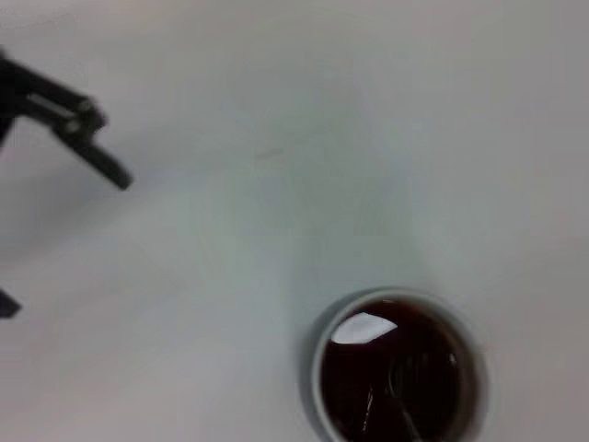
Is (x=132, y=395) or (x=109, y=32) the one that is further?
(x=109, y=32)

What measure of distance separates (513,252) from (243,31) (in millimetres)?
226

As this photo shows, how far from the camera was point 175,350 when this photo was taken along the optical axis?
1.083 ft

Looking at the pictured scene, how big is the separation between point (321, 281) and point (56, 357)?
0.16 meters

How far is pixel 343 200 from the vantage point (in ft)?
1.15

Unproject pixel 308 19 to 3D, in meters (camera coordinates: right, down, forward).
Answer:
(0.005, -0.137, 0.380)

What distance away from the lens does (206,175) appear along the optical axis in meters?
0.35

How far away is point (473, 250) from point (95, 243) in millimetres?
232

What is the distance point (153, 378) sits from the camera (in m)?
0.33

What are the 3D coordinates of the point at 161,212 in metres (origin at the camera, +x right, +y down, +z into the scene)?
(-0.087, -0.006, 0.350)

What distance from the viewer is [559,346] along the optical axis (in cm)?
32.7

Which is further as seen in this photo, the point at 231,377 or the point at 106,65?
the point at 106,65

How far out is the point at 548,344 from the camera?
12.90 inches

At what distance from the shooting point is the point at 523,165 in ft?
1.16

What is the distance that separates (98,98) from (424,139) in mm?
214

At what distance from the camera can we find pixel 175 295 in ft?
1.11

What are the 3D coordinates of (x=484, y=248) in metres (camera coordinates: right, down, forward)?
(0.112, 0.016, 0.342)

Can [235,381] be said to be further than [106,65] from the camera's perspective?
No

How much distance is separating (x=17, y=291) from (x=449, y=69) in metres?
0.31

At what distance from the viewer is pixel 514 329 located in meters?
0.33

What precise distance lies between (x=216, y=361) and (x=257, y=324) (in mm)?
31
